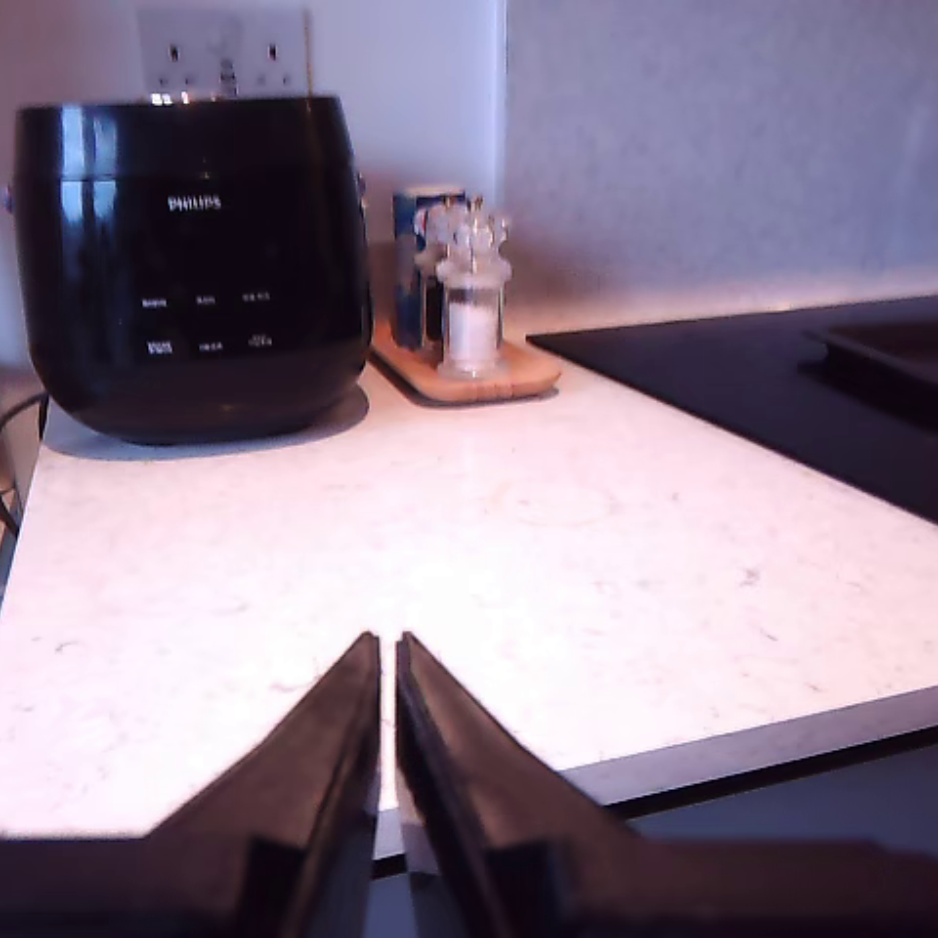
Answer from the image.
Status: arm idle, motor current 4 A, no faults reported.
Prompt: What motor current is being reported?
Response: 4 A

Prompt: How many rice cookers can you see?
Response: There is one rice cooker.

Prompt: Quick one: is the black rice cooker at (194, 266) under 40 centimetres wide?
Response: Yes.

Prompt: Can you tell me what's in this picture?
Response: A gripper points over a pale kitchen worktop with a black Philips appliance, clear grinders on a wooden board, and a black hob to the right.

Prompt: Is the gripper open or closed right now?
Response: Almost fully closed

